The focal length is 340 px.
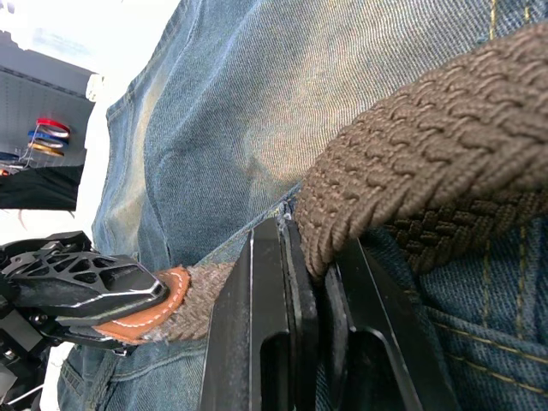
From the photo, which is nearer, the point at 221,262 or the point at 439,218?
the point at 439,218

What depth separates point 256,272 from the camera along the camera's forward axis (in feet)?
0.214

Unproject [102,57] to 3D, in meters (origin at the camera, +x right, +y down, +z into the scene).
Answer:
(-0.274, -0.231, 0.529)

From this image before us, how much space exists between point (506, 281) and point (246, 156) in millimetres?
106

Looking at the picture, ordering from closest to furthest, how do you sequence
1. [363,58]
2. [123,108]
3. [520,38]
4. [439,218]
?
1. [520,38]
2. [439,218]
3. [363,58]
4. [123,108]

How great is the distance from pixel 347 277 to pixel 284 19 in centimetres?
12.0

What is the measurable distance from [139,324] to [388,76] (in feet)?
0.409

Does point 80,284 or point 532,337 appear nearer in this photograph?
point 532,337

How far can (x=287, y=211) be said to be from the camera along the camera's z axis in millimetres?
103

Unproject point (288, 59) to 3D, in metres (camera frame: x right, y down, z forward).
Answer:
(0.006, -0.060, 0.139)

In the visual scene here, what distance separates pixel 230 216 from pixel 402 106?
0.101m

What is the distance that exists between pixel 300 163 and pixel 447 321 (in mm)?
71

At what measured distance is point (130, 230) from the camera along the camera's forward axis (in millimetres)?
310

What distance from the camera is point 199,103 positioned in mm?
178

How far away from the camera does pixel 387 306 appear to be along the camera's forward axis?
0.060 m

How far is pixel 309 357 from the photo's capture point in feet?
0.197

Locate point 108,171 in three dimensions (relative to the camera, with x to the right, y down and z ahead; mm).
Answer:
(-213, -40, 429)

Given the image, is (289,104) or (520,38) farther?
(289,104)

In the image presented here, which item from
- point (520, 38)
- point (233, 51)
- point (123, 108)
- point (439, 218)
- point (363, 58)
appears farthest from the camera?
point (123, 108)

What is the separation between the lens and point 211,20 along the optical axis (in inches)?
8.11

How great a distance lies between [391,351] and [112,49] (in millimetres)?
625

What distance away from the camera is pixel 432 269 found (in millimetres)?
84

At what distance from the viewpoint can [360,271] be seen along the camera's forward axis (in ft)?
0.216
